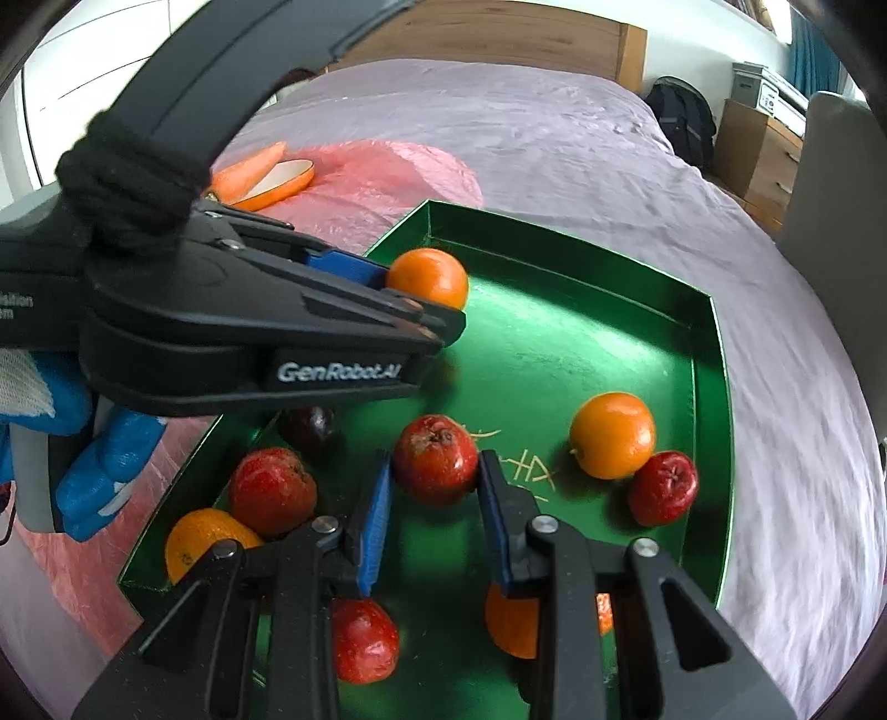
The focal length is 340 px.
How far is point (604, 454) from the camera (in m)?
0.120
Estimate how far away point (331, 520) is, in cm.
7.8
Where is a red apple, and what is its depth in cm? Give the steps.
Location: (436, 458)
Endpoints: (404, 428), (468, 491)
Span in pixels = sqrt((468 - 404)**2 + (491 - 428)**2) = 90 px
True span ~ 3.1 cm
Distance from the camera = focal length * true span / span in pixels = 340 * 3.1 / 90 = 11.7 cm
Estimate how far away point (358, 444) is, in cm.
14.8
